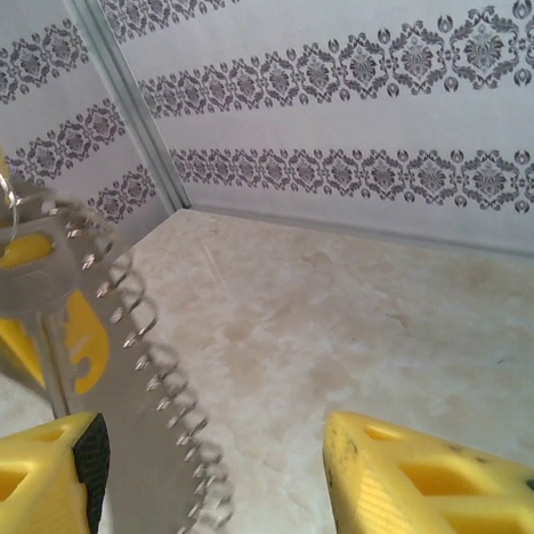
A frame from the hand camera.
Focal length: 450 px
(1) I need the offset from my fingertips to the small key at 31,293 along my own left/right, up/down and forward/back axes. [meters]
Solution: 0.044 left, 0.020 up, 0.024 forward
